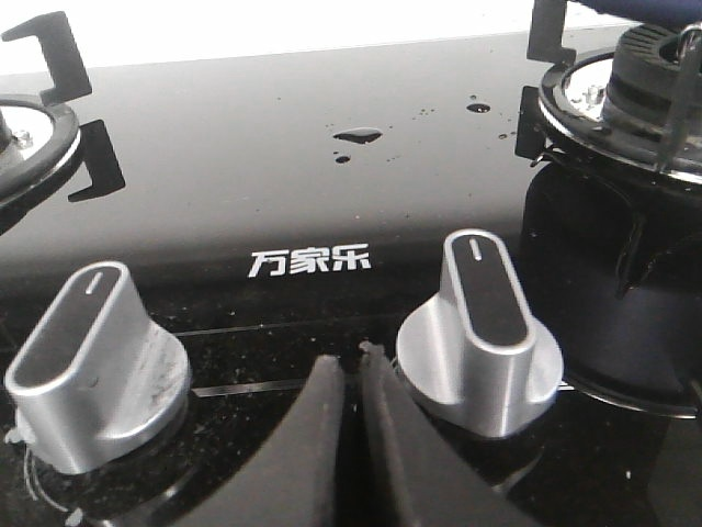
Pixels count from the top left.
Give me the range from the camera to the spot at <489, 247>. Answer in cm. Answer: Close to 15.2 centimetres.
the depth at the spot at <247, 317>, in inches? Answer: 7.5 inches or so.
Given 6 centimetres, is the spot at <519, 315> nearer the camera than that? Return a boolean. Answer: false
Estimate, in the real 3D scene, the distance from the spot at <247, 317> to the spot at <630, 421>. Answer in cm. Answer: Close to 12.1 centimetres.
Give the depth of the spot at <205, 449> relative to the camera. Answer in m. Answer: Roughly 0.149 metres from the viewpoint.
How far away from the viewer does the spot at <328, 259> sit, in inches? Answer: The depth is 8.4 inches.
